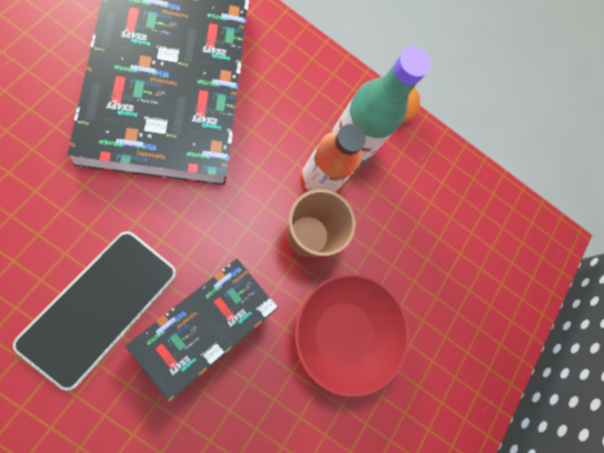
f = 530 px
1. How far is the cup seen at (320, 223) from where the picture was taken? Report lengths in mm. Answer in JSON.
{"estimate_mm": 665}
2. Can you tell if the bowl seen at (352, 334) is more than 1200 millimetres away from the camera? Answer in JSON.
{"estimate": false}
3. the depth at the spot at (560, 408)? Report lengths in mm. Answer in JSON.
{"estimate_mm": 673}
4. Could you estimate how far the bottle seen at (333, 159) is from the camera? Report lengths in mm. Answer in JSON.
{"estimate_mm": 563}
